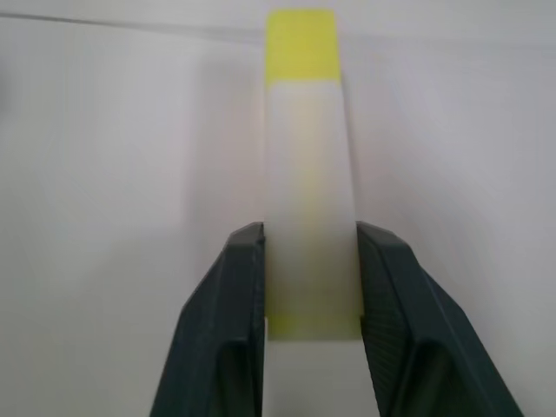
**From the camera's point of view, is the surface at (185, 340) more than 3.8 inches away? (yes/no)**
no

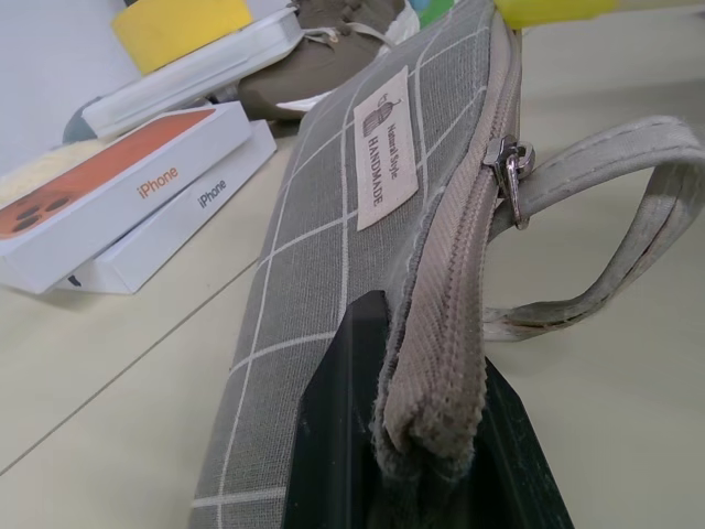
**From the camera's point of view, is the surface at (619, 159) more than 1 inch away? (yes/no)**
yes

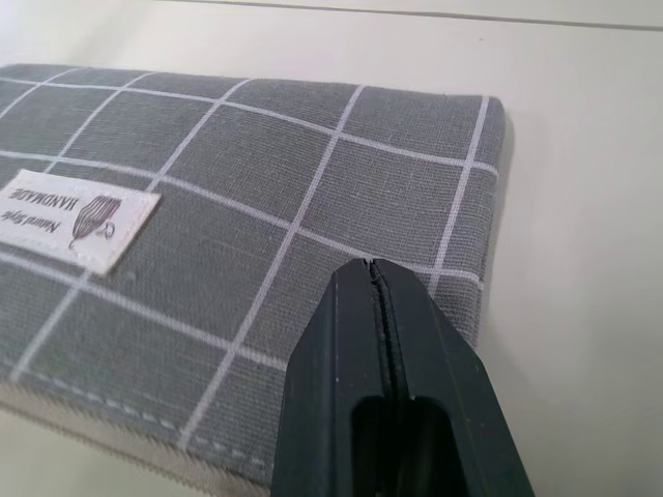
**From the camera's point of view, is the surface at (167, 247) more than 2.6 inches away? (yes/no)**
yes

